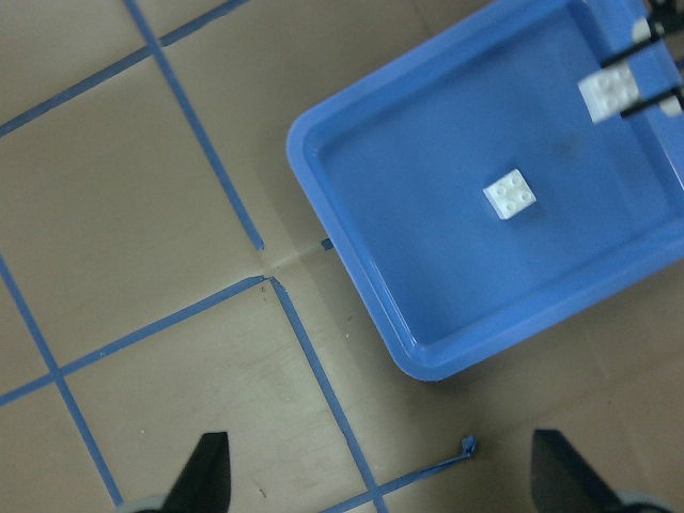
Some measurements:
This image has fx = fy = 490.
- What's the lateral misalignment of the shallow blue plastic tray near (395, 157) relative to the jaws in cm? A rough figure will do. Reply in plain English.
- About 4 centimetres right.
- Along the viewing direction, how far away is the shallow blue plastic tray in cm? A rough figure will do. Reply in plain English.
- Somewhere near 47 centimetres.
- I'm the arm. In my wrist camera, how far is the shallow blue plastic tray above or below where I'm pointing in cm? A rough figure will do. Reply in plain English.
- Nudge it 12 centimetres up.
